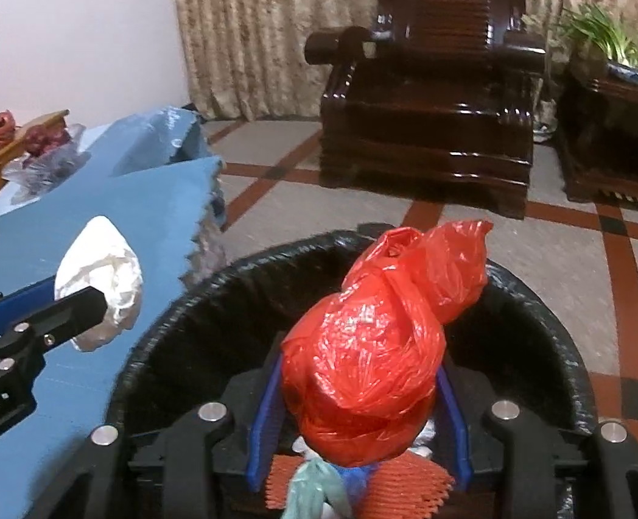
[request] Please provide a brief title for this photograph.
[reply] Robotic gripper above a lined bin
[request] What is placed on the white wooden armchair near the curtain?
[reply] The armchair is dark brown, not white, and its seat appears empty.
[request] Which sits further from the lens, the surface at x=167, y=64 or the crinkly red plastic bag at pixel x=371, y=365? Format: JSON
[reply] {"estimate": "surface at x=167, y=64"}
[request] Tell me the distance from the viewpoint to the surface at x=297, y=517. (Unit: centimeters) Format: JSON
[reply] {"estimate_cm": 31}
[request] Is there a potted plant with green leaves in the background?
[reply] Yes, a plant with green leaves is visible in the background.
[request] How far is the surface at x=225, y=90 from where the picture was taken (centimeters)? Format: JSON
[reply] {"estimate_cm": 238}
